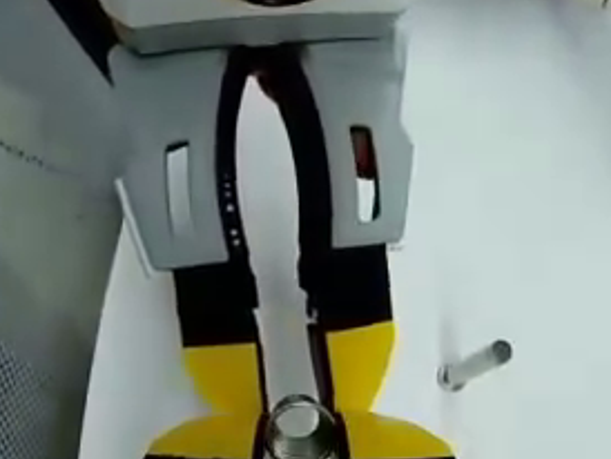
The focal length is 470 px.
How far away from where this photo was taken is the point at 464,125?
0.33 metres

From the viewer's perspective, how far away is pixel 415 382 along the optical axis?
236mm

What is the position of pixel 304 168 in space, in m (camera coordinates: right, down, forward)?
(0.000, -0.018, 0.138)

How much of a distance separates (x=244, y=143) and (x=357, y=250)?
0.620 feet

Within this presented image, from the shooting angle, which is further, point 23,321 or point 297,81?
point 23,321

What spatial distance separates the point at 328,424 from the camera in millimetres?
116

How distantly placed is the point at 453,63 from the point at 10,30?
0.33 meters

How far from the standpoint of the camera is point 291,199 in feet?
0.93

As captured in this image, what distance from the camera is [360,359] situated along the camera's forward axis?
0.433 ft

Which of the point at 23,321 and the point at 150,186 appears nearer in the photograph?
the point at 150,186

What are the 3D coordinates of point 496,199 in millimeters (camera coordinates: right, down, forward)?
(128, -19, 300)

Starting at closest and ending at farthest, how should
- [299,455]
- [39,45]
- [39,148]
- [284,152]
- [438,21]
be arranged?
[299,455] → [39,45] → [39,148] → [284,152] → [438,21]

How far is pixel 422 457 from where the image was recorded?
83mm

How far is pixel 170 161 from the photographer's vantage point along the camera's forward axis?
0.12 meters

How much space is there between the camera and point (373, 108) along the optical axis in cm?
12.8

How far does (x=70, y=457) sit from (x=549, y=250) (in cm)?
33.2

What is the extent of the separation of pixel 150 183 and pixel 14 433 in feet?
0.61

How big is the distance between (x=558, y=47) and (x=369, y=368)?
42.3cm

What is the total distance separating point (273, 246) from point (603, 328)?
0.720 feet

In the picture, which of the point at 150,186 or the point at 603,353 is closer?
the point at 150,186

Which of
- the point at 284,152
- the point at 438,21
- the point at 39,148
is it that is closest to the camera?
the point at 39,148

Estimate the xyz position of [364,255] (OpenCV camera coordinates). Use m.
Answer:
(0.016, 0.007, 0.130)

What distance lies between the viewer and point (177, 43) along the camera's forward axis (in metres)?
0.11
